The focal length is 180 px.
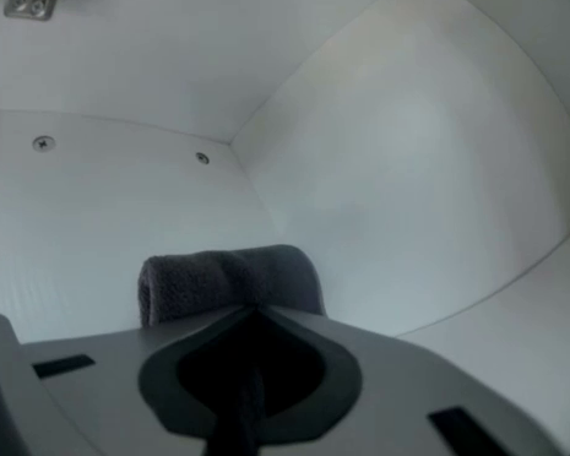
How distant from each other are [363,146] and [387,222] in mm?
66

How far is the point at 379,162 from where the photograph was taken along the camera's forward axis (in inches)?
5.47

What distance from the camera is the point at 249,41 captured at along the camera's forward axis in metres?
0.100

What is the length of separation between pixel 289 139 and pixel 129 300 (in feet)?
0.622

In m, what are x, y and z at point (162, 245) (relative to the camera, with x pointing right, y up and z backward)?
(-0.080, -0.013, -0.105)

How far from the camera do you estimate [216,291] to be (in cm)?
10.2

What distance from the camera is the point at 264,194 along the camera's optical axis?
0.201 meters

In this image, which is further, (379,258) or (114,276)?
(379,258)

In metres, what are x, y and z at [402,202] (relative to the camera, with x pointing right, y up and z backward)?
(0.094, 0.018, -0.136)

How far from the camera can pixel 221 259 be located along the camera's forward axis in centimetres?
10.8

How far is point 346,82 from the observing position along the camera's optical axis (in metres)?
0.135

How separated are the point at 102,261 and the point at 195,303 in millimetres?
59

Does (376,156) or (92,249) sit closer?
(92,249)

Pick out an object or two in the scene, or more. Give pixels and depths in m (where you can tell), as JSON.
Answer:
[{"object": "shelf board", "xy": [98, 247]}, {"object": "dark grey cloth", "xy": [229, 283], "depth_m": 0.108}]

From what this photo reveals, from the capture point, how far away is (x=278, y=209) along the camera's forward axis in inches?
7.67

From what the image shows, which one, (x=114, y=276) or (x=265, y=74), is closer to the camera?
(x=114, y=276)

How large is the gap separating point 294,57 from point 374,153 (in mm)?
113

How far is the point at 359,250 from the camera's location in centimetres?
15.9
